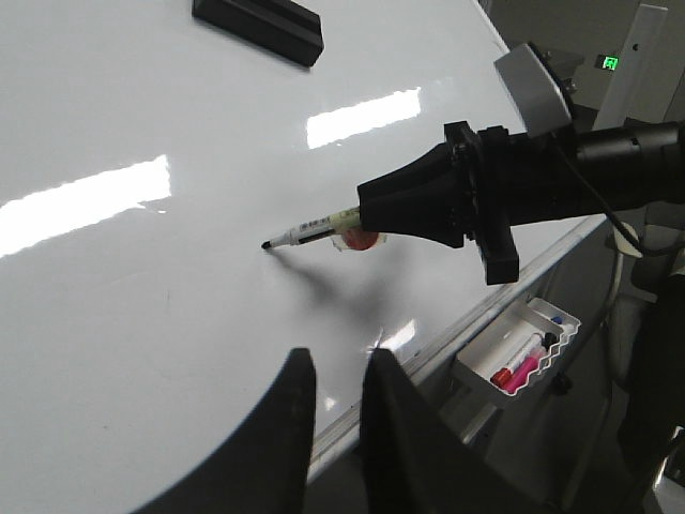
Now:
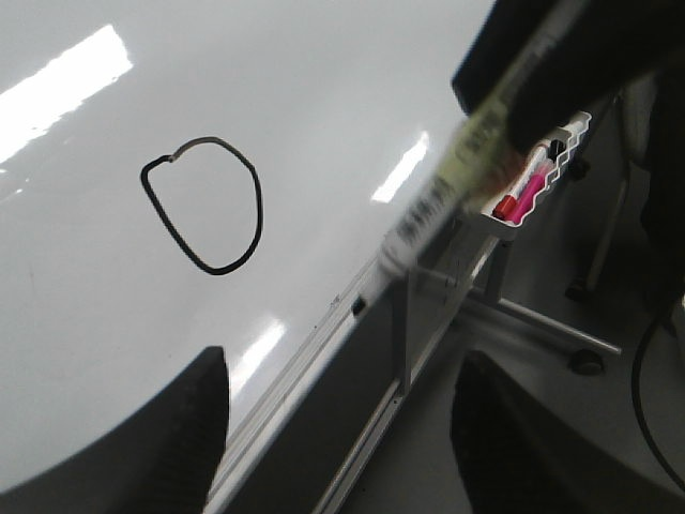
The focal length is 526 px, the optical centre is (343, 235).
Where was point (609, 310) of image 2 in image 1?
out of view
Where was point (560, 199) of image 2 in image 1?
[542, 410]
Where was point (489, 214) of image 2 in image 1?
[488, 379]
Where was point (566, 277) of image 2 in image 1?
[542, 491]
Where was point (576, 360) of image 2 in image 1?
out of view
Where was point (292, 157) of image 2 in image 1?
[356, 272]
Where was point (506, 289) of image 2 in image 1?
hidden
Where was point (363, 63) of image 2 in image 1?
hidden
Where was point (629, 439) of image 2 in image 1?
out of view
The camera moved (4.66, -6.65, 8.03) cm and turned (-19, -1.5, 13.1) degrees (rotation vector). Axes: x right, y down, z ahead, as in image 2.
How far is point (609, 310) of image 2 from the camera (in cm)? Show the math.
In image 1: out of view, so can't triangulate
Depth: about 140.1 cm
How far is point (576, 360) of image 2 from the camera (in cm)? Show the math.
In image 1: out of view, so can't triangulate
Depth: about 131.5 cm
